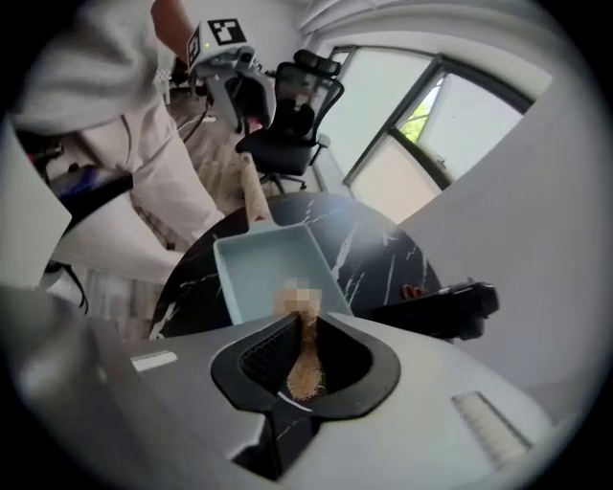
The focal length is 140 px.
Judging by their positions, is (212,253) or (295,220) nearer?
(212,253)

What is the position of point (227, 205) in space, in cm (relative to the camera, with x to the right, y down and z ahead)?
(-63.6, -28.0, 105.0)

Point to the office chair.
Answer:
[297, 104]

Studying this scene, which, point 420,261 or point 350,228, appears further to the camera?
point 420,261

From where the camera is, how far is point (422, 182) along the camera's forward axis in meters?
0.92

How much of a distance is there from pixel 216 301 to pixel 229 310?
2.5 cm

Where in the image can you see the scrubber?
(307,374)

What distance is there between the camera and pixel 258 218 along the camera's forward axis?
23.6cm

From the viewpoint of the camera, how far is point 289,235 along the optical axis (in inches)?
10.88

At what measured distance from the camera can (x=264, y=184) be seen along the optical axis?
4.049 ft

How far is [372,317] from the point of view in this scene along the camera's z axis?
267 mm

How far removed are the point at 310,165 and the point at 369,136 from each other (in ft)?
2.87

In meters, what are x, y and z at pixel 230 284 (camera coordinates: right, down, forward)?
(-0.117, 0.067, 0.199)

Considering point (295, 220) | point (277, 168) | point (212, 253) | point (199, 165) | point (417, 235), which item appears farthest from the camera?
point (199, 165)

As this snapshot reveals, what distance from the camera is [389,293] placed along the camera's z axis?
1.036ft

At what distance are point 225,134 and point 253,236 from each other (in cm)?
207.0

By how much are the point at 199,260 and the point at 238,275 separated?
0.07 meters

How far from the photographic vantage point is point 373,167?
135.7cm

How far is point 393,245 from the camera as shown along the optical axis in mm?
414
